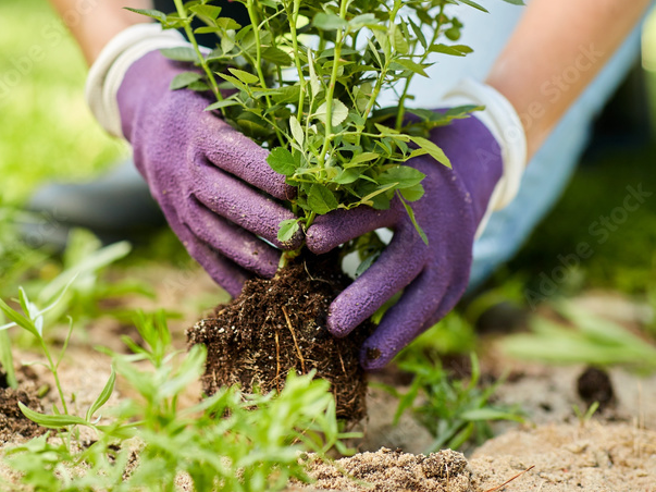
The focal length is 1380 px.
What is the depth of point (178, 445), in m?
0.69
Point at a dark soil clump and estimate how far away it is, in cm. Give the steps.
Pixel: (285, 336)
Edge pixels: (194, 326), (361, 343)
Apparent size = sqrt((361 - 194)**2 + (343 - 326)**2) = 168 px
True size ~ 10.3 cm
Distance from the camera = focal length * true size / apparent size = 1380 * 10.3 / 168 = 84.6 cm
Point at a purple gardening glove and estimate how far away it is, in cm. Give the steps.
Pixel: (408, 249)
Edge pixels: (362, 363), (486, 130)
Apparent size = sqrt((486 - 362)**2 + (363 - 130)**2) = 264 px
True size ~ 16.5 cm
Distance from the camera = focal length * true size / apparent size = 1380 * 16.5 / 264 = 86.2 cm
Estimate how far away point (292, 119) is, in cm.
79.4
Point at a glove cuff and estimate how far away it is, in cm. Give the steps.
Pixel: (502, 134)
Edge pixels: (479, 81), (512, 199)
Apparent size = sqrt((512 - 479)**2 + (199 - 81)**2) = 123 px
True size ~ 8.3 cm
Distance from the camera = focal length * true size / apparent size = 1380 * 8.3 / 123 = 93.1 cm
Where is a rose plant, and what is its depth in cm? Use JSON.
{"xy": [329, 31], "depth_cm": 84.5}
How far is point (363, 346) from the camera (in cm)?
86.5
